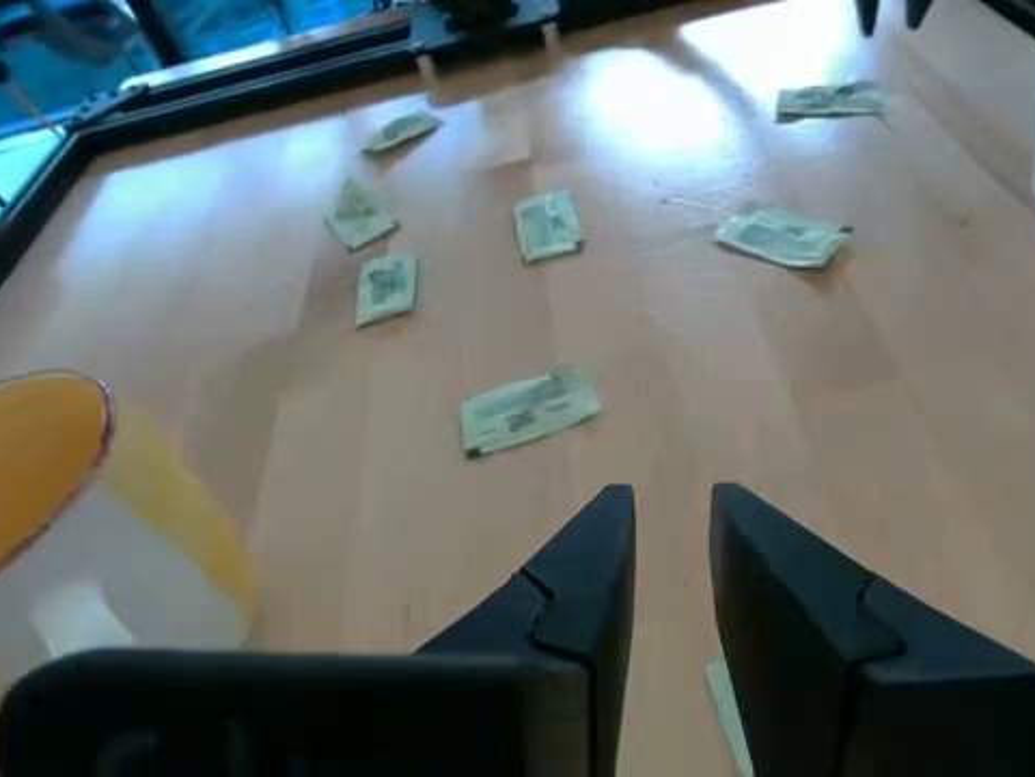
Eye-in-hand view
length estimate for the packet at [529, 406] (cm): 6.2
